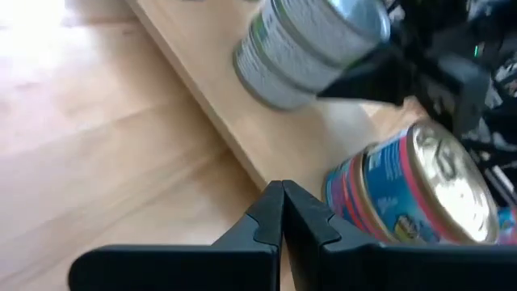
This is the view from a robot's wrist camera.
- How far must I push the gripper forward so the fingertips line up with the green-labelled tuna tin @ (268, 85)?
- ~13.1 centimeters
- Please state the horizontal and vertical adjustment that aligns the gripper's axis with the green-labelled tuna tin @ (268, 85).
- 0.3 centimeters to the left, 2.9 centimeters up
